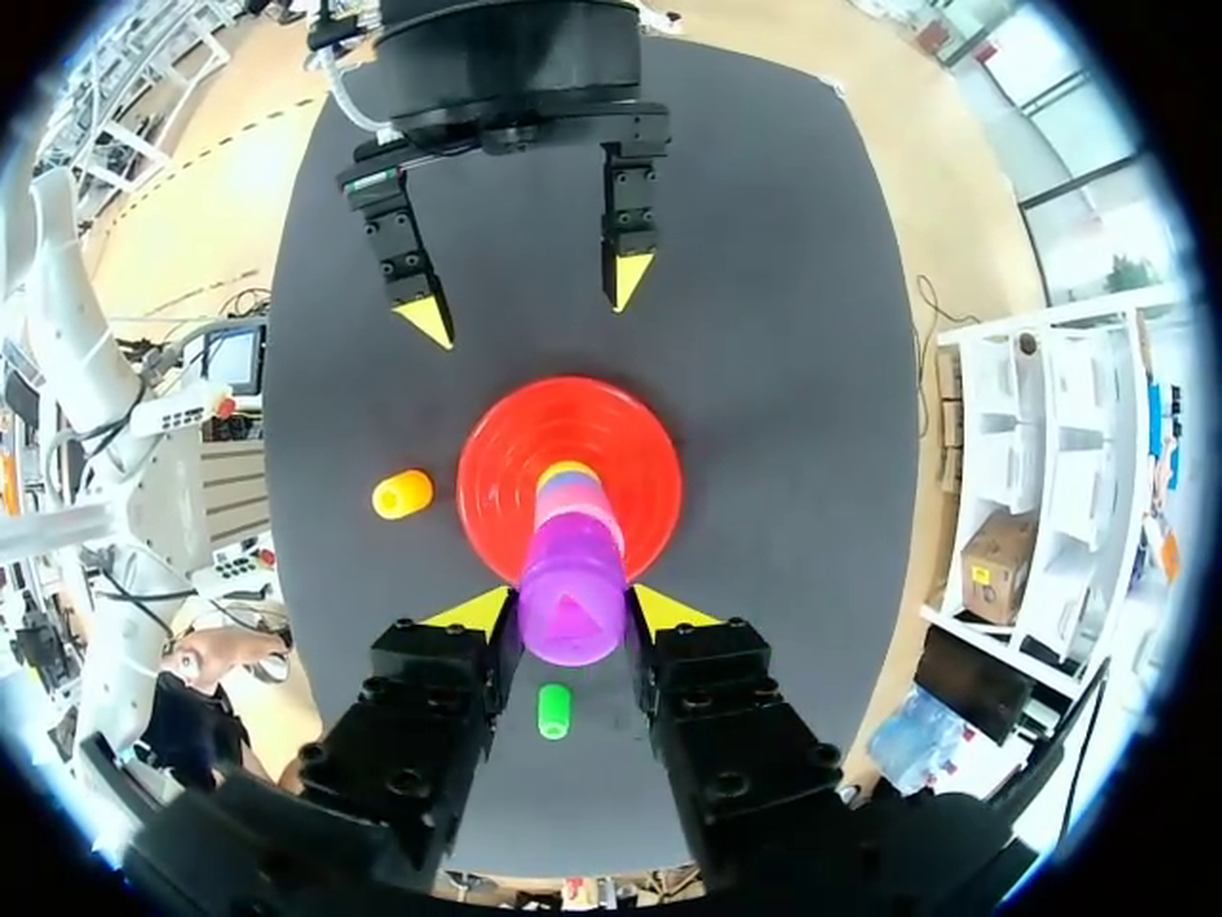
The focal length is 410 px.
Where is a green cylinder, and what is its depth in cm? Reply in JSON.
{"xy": [554, 696], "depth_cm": 30.9}
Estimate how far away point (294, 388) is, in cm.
30.4
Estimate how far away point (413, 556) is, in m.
0.314
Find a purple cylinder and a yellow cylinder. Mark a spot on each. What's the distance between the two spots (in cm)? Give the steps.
Purple cylinder: pixel (569, 593), depth ≈ 10.0 cm
Yellow cylinder: pixel (405, 491), depth ≈ 26.5 cm
Difference across the image ≈ 12.4 cm
Depth difference = 26.5 - 10.0 = 16.5 cm
Total distance = sqrt(difference across the image^2 + depth difference^2) = sqrt(12.4^2 + 16.5^2) = 20.6 cm
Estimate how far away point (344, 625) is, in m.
0.316
